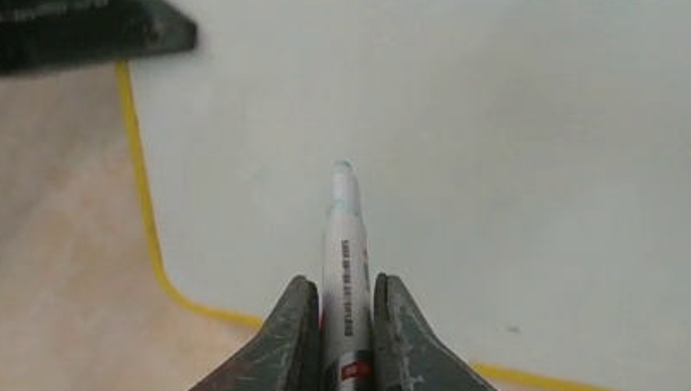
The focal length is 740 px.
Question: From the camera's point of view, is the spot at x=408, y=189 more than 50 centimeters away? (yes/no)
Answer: No.

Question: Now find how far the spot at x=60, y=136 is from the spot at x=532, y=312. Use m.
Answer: 0.321 meters.

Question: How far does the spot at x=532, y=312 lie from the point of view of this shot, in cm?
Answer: 30.3 centimeters.

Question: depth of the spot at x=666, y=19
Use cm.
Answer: 23.1 centimeters.

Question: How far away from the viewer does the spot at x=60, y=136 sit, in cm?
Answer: 47.5 centimeters.

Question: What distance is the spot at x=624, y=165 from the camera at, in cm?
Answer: 25.9 centimeters.

